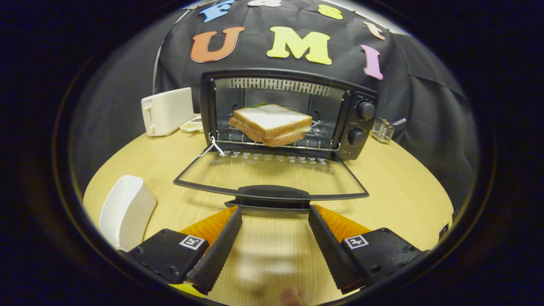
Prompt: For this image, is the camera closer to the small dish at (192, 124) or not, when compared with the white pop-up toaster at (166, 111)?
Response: nope

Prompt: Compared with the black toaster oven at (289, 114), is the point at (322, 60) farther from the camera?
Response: yep

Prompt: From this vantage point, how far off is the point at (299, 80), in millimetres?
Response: 185mm

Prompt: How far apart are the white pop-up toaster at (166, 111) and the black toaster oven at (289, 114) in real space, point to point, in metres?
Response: 0.370m

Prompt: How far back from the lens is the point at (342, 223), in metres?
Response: 0.098m

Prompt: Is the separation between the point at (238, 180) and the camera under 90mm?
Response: nope

